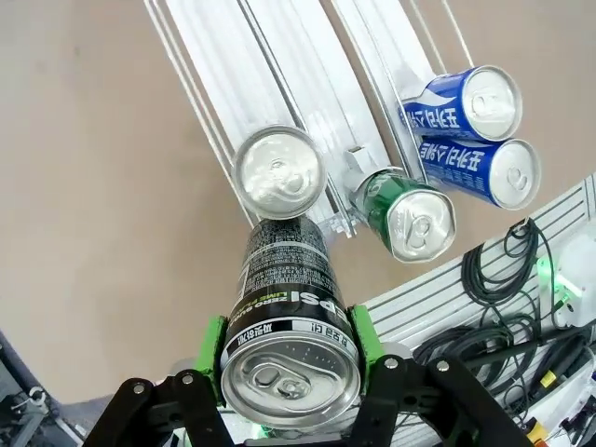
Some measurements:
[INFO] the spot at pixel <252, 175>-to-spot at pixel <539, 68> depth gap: 12 cm.
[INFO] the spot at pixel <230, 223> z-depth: 35 cm.
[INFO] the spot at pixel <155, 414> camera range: 9 cm.
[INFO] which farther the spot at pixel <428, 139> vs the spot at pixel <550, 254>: The spot at pixel <550, 254>.
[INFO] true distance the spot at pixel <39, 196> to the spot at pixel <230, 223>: 24 cm.
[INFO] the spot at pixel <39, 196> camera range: 32 cm.
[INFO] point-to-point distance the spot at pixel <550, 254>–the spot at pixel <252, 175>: 59 cm.
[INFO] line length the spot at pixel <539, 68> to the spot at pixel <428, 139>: 21 cm.
